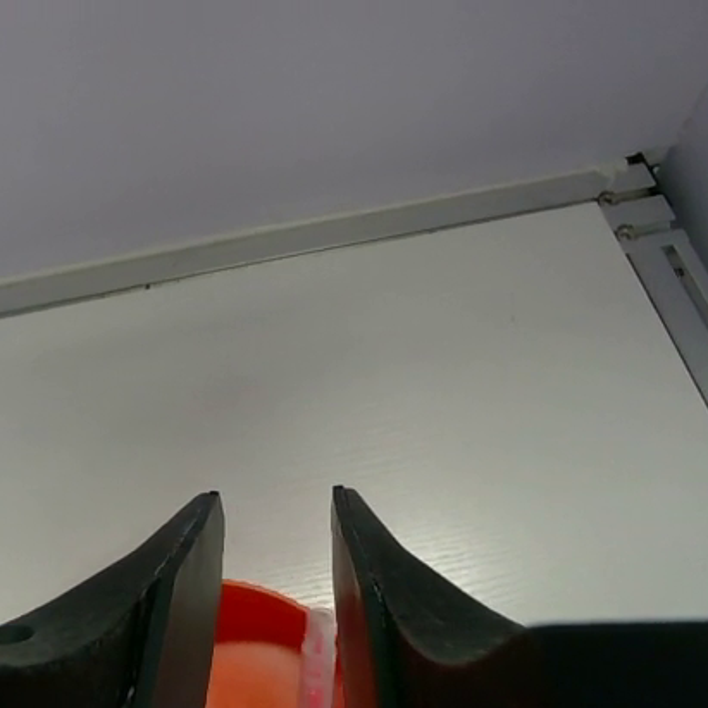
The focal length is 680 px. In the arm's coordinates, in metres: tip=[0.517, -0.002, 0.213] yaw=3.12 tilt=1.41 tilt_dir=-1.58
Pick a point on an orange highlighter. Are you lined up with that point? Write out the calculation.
Orange highlighter: pixel (321, 638)
Going straight down, the gripper lands at: (302, 619)
Error right in the image ≈ 0.006 m
Error up in the image ≈ -0.006 m
Image right, in the arm's axes = (cos(yaw), sin(yaw)) = (cos(3.12), sin(3.12)) = (-1.000, 0.022)
Image up, in the arm's axes = (-sin(yaw), cos(yaw)) = (-0.022, -1.000)
Move = error right × image right + error up × image up = 0.006 × (-1.000, 0.022) + (-0.006) × (-0.022, -1.000) = (-0.006, 0.006) m
Goal = tip + move = (0.517, -0.002) + (-0.006, 0.006) = (0.511, 0.004) m
Distance to move = √((-0.006)² + 0.006²) = 0.008 m
Lined up (within 0.02 m)? 0.008 < 0.02, so yes
